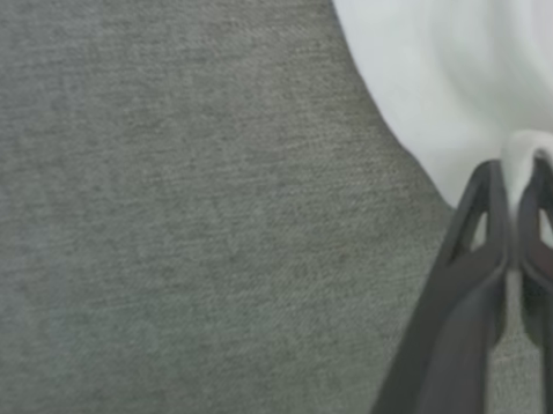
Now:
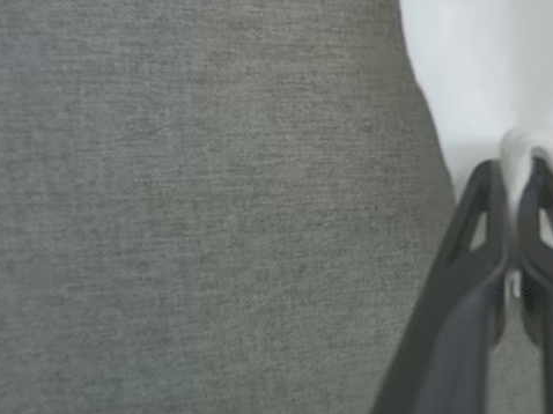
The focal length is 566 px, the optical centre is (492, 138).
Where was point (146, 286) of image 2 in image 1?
[174, 293]
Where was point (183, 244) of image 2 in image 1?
[208, 245]
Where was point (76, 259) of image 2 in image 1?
[94, 273]
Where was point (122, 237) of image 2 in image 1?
[140, 244]
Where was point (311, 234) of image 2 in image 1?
[348, 220]
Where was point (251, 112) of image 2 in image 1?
[264, 90]
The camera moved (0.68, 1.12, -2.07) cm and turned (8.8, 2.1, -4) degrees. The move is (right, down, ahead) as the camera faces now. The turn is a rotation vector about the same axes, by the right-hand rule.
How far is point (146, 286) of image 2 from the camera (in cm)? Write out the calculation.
Match in image 1: (174, 293)
Lens distortion: small
With the camera's turn undone = (174, 293) rotated by (-8.8, -2.1, 4) degrees = (114, 370)
Disparity in y = 370 - 286 = 84 px
Pixels from centre = 370 - 138 = 232 px
Depth = (focal length * move down - pixels from centre * move ahead) / disparity = (566 * 1.12 - 232 * (-2.07)) / 84 = (633.92 - (-480.24)) / 84 = 1114.16 / 84 = 13.3 cm
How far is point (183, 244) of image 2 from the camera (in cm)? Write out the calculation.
Match in image 1: (208, 245)
Lens distortion: small
With the camera's turn undone = (208, 245) rotated by (-8.8, -2.1, 4) degrees = (159, 319)
Disparity in y = 319 - 244 = 75 px
Pixels from centre = 319 - 138 = 181 px
Depth = (focal length * move down - pixels from centre * move ahead) / disparity = (566 * 1.12 - 181 * (-2.07)) / 75 = (633.92 - (-374.67)) / 75 = 1008.59 / 75 = 13.4 cm
